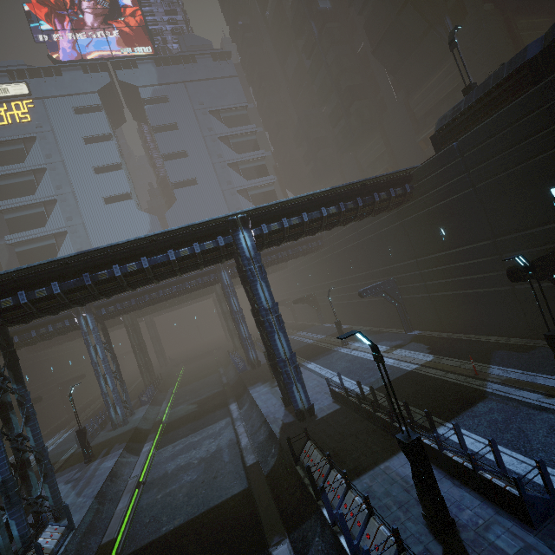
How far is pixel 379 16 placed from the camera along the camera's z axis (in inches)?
1214

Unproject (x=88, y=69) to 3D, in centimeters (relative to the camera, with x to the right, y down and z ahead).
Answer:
(-3711, -4067, 5434)

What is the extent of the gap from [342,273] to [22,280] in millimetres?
27800

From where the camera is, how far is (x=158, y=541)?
11.9m

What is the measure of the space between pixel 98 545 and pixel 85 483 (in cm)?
587

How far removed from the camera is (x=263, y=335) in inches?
706

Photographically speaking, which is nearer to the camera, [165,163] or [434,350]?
[434,350]

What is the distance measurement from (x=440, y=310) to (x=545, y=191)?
33.7ft

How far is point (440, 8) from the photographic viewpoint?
27547mm

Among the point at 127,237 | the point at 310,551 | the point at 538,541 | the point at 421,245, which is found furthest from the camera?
the point at 127,237

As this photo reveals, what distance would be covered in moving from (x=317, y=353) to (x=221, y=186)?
4251 cm

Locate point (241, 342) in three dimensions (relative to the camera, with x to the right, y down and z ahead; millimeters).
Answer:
(-4166, 7579, 32125)

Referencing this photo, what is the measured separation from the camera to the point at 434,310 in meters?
21.4

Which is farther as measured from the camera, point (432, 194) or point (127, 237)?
point (127, 237)

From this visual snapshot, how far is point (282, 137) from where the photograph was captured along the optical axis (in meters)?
61.6

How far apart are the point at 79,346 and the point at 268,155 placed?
2184 inches

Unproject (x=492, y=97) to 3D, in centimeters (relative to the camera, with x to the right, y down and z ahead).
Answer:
(1088, -912, 1407)

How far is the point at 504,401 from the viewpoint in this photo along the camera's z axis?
37.0ft

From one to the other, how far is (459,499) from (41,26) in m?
85.1

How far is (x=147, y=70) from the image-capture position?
56.3 m

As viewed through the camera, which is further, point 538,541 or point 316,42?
point 316,42

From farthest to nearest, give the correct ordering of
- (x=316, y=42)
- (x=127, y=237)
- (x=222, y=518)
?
(x=127, y=237)
(x=316, y=42)
(x=222, y=518)

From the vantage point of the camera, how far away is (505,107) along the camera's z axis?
44.6ft
